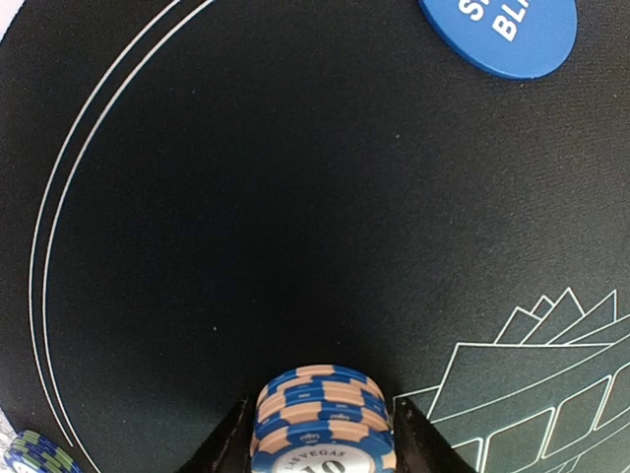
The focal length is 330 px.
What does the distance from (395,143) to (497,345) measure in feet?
0.23

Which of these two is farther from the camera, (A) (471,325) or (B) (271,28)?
(A) (471,325)

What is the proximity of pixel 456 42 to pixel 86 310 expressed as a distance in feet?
0.40

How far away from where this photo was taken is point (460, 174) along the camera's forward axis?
7.3 centimetres

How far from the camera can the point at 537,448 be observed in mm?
113

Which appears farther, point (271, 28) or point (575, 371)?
point (575, 371)

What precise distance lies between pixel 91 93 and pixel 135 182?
27 millimetres

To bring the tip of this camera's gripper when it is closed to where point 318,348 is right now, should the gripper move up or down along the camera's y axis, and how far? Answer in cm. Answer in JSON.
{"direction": "up", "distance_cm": 2.5}

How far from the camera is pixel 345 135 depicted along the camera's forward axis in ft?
0.23

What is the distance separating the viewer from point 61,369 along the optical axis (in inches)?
3.46

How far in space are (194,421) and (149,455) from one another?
3.7cm

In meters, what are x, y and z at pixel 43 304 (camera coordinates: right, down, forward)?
(-0.089, 0.020, 0.080)

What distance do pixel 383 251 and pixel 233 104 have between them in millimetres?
48

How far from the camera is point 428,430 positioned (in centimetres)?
7.1

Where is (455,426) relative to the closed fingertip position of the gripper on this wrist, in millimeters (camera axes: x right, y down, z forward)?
(47, 13, 8)

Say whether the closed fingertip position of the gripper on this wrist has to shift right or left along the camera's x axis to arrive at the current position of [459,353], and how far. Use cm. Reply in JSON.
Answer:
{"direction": "right", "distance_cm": 4.0}

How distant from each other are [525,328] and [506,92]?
0.07m

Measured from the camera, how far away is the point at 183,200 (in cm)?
7.3

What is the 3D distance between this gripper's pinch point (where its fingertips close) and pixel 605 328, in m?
0.11

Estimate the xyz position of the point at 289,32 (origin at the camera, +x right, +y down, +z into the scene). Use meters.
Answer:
(-0.007, -0.046, 0.062)

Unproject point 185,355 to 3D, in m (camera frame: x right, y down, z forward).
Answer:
(-0.039, 0.032, 0.086)

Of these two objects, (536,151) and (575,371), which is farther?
(575,371)

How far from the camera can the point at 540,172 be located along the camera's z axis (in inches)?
2.91

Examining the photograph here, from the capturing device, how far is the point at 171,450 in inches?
3.94

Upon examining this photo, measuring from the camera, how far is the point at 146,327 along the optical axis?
8.3 centimetres
